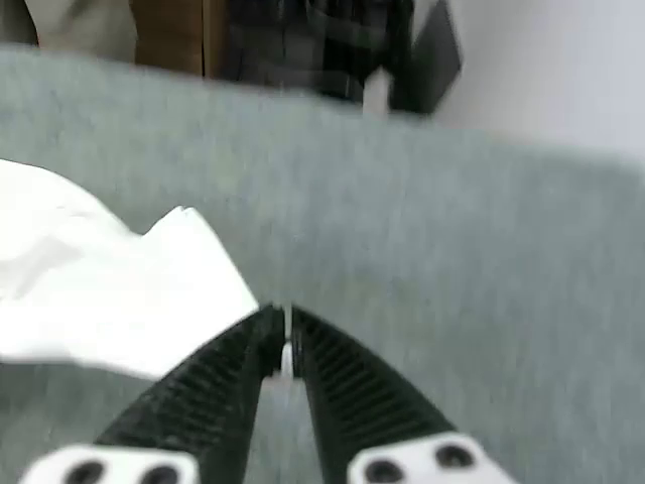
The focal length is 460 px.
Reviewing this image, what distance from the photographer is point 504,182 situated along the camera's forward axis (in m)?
0.419

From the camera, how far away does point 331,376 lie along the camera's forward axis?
0.101 meters

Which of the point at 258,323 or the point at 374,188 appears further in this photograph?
the point at 374,188

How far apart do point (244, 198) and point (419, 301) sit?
0.166 meters

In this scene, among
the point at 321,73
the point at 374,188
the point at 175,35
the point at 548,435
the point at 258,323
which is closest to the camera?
the point at 258,323

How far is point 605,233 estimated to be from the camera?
16.14 inches

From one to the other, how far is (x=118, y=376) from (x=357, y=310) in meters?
0.176

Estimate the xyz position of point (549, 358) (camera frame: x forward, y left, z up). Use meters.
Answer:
(0.358, -0.181, -0.096)

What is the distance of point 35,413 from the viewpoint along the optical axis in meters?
0.302

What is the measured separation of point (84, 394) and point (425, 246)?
0.276 metres

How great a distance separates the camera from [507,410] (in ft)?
1.106

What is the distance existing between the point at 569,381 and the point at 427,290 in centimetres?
12.6

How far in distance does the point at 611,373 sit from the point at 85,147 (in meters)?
0.462

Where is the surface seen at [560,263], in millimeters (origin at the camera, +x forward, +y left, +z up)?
(392, -208, -25)

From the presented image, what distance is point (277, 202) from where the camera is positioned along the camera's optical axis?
1.258 feet

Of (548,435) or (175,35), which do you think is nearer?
(548,435)

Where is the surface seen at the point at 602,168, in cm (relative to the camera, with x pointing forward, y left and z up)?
(43.9, -27.3, 6.3)

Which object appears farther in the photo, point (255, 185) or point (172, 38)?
point (172, 38)

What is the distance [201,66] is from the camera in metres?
1.029

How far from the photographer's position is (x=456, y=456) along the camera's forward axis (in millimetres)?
77

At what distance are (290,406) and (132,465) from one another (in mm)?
260

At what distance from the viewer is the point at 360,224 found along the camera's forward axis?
384mm

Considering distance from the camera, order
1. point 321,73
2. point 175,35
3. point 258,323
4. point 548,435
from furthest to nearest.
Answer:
point 321,73, point 175,35, point 548,435, point 258,323
